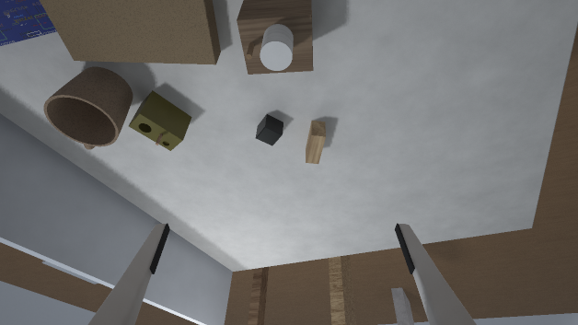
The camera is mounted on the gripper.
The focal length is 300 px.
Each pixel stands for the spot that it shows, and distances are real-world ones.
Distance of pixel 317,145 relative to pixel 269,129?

3 inches

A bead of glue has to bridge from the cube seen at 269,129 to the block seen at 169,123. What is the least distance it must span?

4 inches

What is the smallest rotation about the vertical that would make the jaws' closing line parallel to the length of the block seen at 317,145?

85°

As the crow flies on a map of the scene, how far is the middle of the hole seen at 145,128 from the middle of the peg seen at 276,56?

10 inches

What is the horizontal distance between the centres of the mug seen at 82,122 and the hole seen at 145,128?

3 inches

